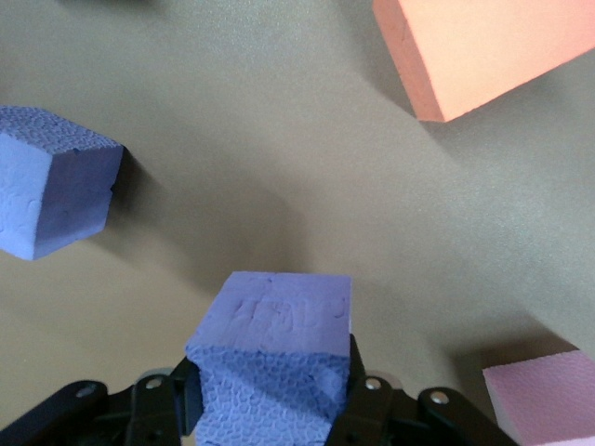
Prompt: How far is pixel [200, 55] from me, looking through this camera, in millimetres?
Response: Approx. 197 mm

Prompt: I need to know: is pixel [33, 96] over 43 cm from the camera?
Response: Nope

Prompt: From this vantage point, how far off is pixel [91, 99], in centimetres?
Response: Approx. 21.2 cm

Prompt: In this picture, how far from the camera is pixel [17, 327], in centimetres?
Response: Approx. 27.0 cm

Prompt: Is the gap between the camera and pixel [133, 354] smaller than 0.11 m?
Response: Nope

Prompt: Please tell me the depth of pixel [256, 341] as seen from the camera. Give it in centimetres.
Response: Approx. 12.9 cm

